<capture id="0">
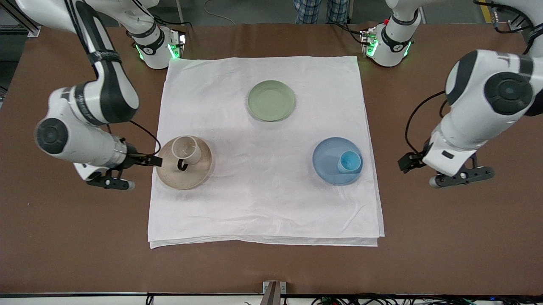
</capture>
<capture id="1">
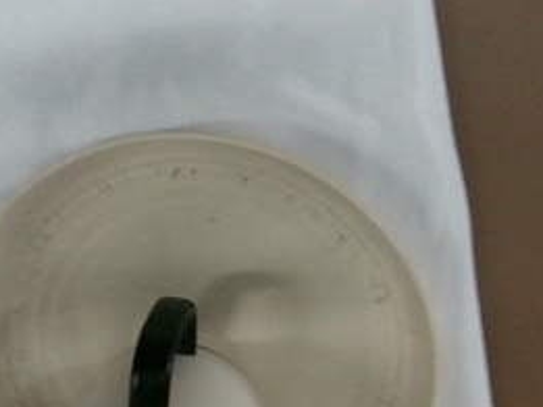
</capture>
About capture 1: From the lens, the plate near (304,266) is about 38.1 cm away.
